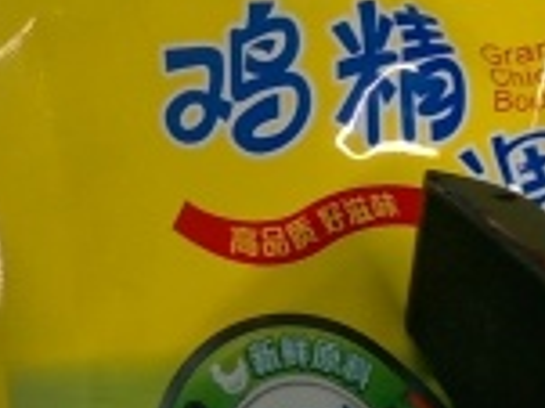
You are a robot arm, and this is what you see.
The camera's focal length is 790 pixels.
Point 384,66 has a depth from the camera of 12.0 centimetres.
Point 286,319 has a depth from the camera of 10.3 centimetres.
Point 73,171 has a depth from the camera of 9.5 centimetres.
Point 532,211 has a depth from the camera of 9.0 centimetres.
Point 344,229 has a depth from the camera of 11.1 centimetres.
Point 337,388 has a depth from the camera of 10.2 centimetres.
